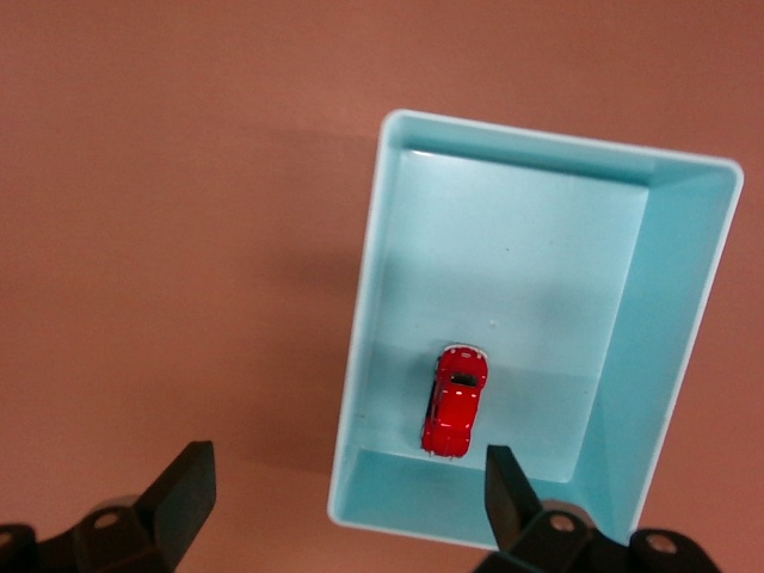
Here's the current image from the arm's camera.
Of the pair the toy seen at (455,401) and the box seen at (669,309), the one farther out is the toy.
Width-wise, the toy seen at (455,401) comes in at 4.4 centimeters.
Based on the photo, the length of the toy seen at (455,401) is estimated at 10.6 centimeters.
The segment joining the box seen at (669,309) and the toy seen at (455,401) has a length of 18.6 centimeters.
